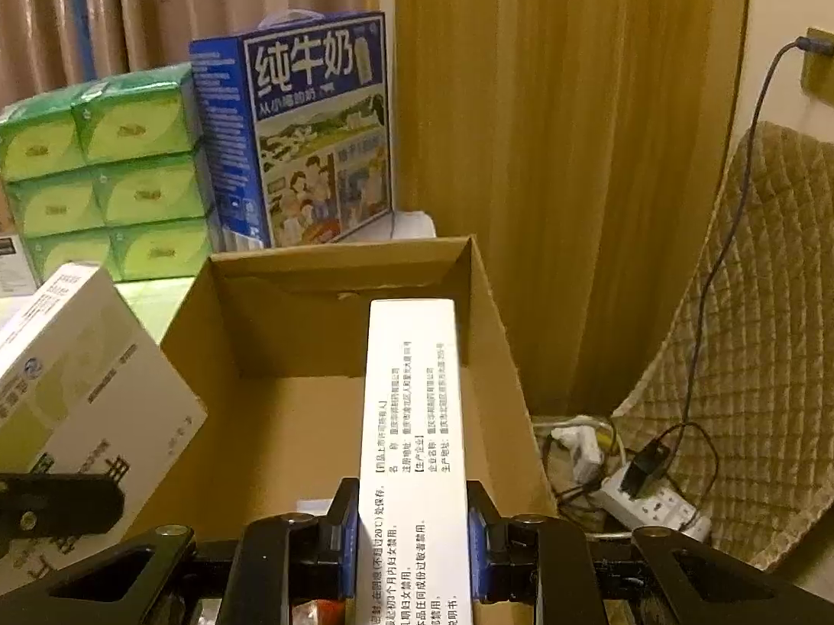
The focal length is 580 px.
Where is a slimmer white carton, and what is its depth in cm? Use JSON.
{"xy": [413, 561], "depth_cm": 11.6}
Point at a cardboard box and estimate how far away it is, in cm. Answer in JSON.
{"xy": [295, 99], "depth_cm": 56.2}
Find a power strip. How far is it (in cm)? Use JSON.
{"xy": [660, 505], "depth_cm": 67.8}
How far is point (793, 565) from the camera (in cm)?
62.7
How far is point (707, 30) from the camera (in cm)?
62.8
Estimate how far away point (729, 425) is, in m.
0.678
